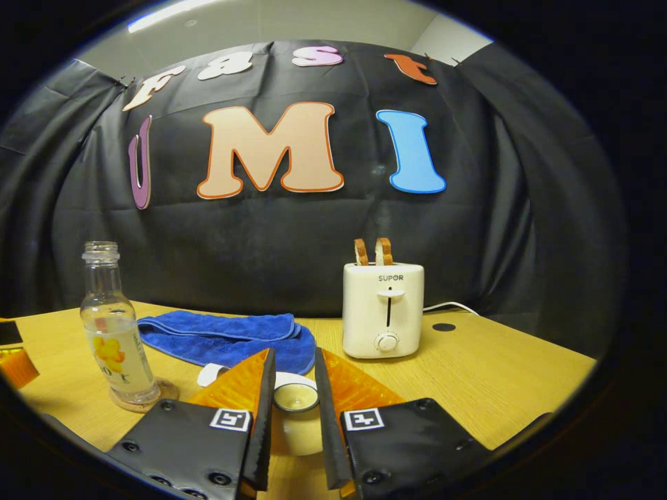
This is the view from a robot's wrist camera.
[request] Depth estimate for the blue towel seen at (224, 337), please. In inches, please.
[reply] 13.7 in
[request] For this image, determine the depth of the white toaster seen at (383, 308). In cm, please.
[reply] 32.2 cm
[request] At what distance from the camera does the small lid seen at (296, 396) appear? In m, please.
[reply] 0.097 m
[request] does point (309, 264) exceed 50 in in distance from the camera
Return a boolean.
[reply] false
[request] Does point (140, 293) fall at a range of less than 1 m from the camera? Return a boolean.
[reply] true
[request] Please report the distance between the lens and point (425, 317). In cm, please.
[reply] 55.3 cm
